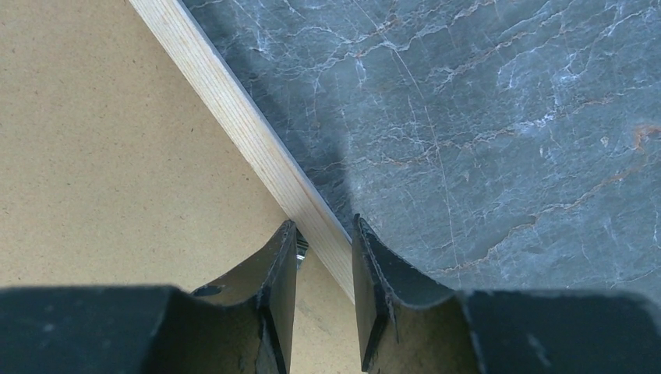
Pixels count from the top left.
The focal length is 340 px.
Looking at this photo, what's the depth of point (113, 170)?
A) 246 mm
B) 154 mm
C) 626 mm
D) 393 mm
B
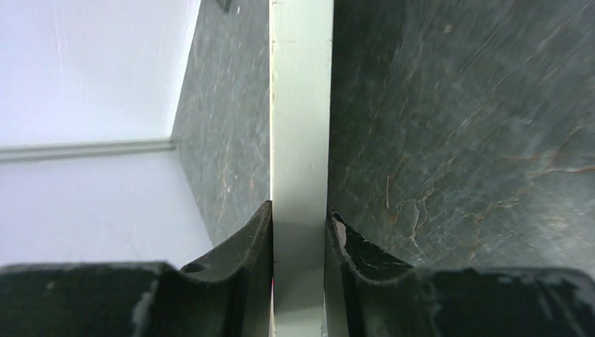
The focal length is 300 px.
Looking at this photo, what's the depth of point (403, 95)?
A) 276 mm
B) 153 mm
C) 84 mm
A
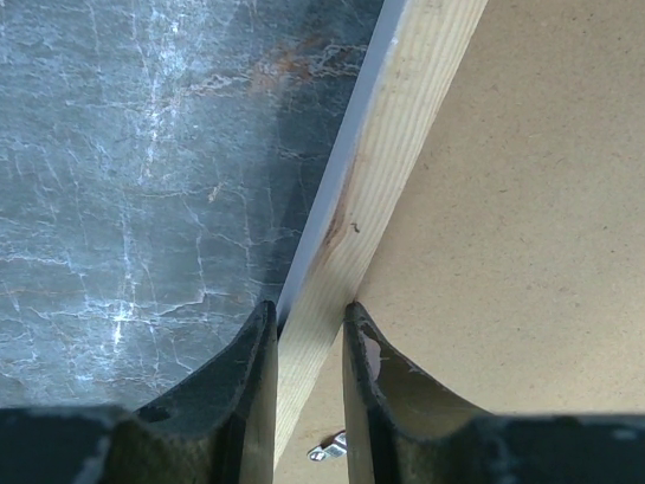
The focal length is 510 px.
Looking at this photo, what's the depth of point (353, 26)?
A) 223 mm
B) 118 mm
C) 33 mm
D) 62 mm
B
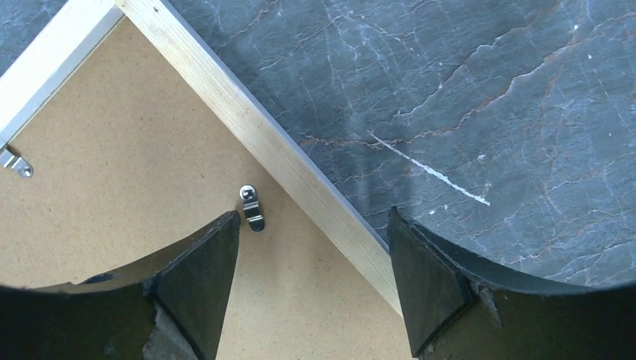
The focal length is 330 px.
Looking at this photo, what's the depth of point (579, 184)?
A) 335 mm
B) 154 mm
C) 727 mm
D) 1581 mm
B
